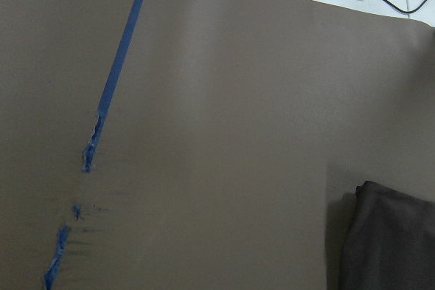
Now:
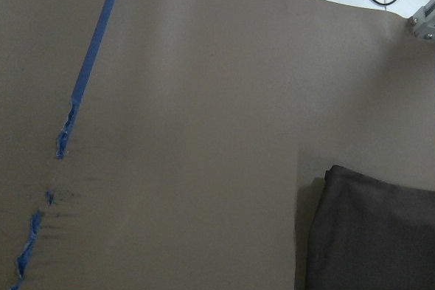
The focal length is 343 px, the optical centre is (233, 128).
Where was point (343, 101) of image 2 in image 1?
[373, 113]
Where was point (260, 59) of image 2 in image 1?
[286, 70]
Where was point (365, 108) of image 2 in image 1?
[395, 120]
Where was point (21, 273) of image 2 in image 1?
out of view
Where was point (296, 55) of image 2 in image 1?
[323, 66]
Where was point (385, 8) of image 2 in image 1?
[409, 16]
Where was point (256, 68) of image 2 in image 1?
[282, 80]
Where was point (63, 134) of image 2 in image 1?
[90, 147]
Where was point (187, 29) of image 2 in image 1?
[212, 40]
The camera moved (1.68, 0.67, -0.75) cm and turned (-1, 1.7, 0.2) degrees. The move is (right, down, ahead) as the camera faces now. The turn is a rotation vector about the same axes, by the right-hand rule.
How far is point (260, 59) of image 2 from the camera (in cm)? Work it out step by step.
Match in image 1: (286, 70)
Lens distortion: small
Without the rotation = (286, 70) rotated by (1, -1.7, -0.2) degrees = (276, 64)
Shift in x = 276 - 260 = 16 px
Pixels from centre = 276 - 233 = 43 px
Depth = (focal length * move right - pixels from centre * move ahead) / shift = (343 * 1.68 - 43 * (-0.75)) / 16 = (576.24 - (-32.25)) / 16 = 608.49 / 16 = 38.0 cm
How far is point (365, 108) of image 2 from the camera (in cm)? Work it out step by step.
Match in image 1: (395, 120)
Lens distortion: small
Without the rotation = (395, 120) rotated by (1, -1.7, -0.2) degrees = (383, 114)
Shift in x = 383 - 365 = 18 px
Pixels from centre = 383 - 233 = 150 px
Depth = (focal length * move right - pixels from centre * move ahead) / shift = (343 * 1.68 - 150 * (-0.75)) / 18 = (576.24 - (-112.5)) / 18 = 688.74 / 18 = 38.3 cm
